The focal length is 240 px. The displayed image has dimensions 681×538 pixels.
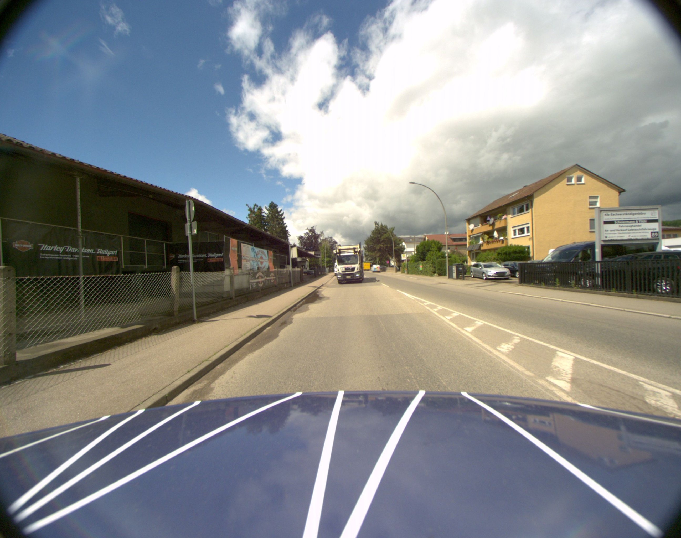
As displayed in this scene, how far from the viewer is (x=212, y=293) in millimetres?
10750

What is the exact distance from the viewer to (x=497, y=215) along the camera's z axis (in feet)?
121

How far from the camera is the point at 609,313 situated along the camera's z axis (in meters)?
7.65

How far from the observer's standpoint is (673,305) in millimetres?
7733

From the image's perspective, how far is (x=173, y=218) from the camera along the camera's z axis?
13484 millimetres

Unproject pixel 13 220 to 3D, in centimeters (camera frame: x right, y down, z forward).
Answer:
(-959, -149, 699)

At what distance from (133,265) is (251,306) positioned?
247 inches

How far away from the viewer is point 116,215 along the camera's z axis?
1013cm

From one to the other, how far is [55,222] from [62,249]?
2.37 meters

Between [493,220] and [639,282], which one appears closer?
[639,282]

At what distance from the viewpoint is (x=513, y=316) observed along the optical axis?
726 centimetres

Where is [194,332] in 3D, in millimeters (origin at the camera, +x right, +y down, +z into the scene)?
(-3689, 1524, 5984)

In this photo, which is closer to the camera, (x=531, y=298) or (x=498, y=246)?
(x=531, y=298)

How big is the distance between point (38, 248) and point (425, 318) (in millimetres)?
10643

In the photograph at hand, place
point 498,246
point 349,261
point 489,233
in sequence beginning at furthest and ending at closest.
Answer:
point 489,233 > point 498,246 > point 349,261

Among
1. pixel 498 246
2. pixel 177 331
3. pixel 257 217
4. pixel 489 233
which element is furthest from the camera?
pixel 257 217

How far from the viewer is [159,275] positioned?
12341 mm

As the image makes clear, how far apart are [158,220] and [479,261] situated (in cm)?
3770

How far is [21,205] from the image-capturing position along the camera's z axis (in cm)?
718

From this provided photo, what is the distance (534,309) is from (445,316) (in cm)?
369

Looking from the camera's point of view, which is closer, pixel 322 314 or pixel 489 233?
pixel 322 314

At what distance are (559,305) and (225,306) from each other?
41.3 ft

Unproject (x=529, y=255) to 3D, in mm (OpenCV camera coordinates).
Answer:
(25271, -2229, 32226)
